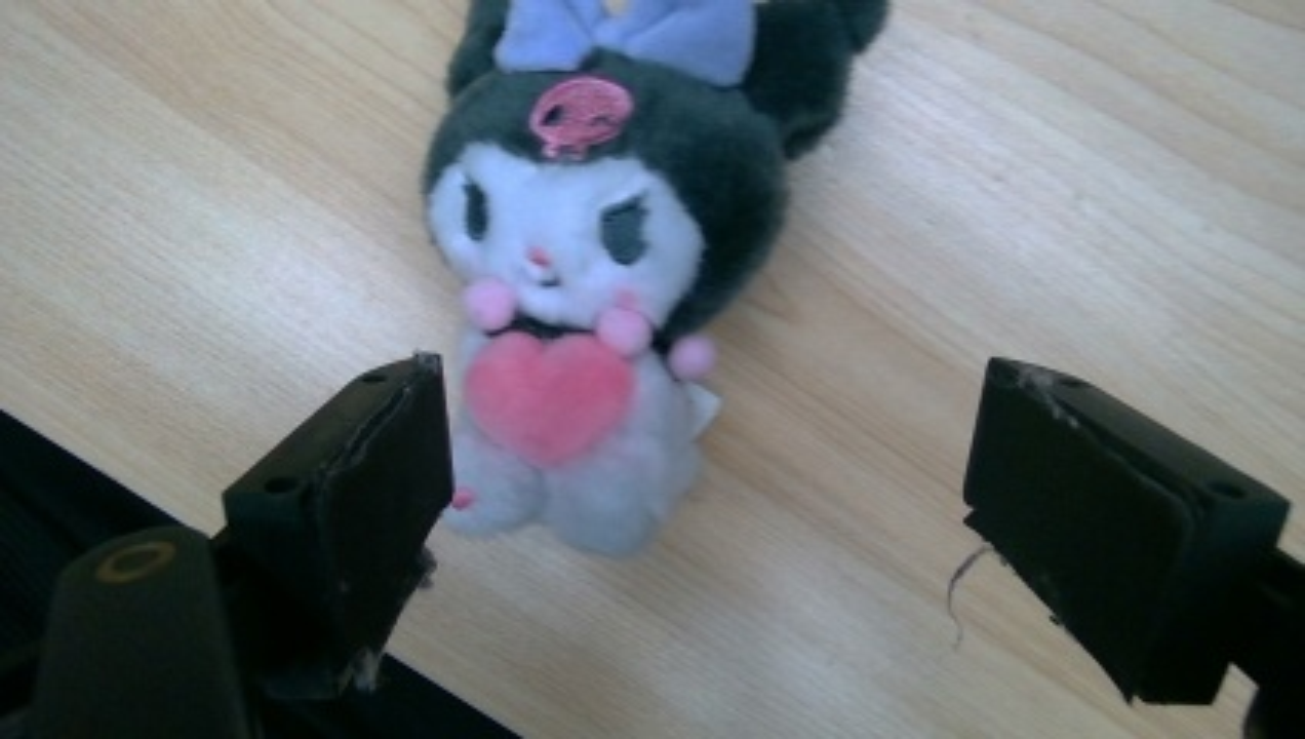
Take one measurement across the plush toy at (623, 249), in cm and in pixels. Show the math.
True size ≈ 6.5 cm
Edge pixels: (427, 184), (740, 288)
Apparent size = √((740 − 427)² + (288 − 184)²) = 330 px
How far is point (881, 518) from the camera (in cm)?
17.2
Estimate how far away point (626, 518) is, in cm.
12.0
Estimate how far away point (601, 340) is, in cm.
12.4
